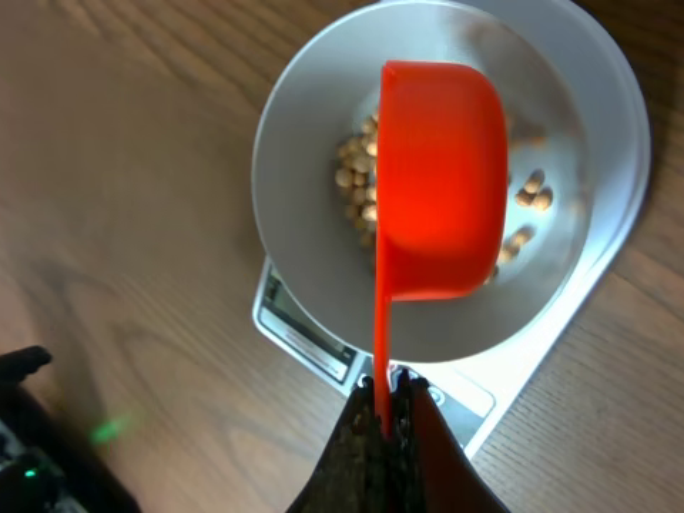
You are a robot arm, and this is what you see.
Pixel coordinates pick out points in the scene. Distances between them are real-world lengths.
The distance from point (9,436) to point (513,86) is 21.8 inches.
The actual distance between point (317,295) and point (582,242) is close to 3.9 inches.
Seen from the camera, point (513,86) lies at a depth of 5.9 inches.
